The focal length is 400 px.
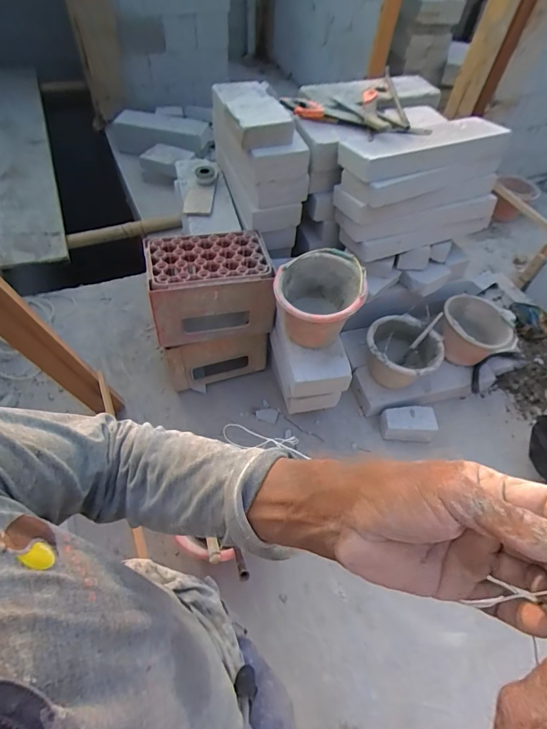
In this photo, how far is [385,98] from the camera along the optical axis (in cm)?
168.5

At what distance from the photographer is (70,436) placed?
0.316 meters

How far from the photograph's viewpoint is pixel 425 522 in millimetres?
202

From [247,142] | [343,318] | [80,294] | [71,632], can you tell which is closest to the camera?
[71,632]

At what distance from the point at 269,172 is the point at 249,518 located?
1.406 meters

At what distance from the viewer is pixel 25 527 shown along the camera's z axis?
23.6 cm

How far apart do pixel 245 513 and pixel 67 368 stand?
124.7 centimetres

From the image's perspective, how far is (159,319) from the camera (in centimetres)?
140.9

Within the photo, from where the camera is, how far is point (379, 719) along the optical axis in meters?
1.166

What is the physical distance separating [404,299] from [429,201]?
0.419 m

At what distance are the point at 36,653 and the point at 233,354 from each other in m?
1.480

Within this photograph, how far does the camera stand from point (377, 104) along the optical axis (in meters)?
1.638

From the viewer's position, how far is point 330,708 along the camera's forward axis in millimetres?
1186

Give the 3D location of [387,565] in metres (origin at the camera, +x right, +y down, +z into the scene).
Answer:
(0.064, 0.114, 0.226)

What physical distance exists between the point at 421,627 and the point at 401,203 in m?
1.449

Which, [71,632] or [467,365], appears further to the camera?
[467,365]

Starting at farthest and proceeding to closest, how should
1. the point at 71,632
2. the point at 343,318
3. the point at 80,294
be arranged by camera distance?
the point at 80,294
the point at 343,318
the point at 71,632

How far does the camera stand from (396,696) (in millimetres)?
1191

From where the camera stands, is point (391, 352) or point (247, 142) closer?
point (247, 142)

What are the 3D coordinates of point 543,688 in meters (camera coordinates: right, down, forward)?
(0.108, 0.129, 0.160)

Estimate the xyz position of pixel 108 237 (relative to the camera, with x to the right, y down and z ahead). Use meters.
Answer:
(-0.994, -0.765, 2.410)

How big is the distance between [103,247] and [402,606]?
2.362 metres
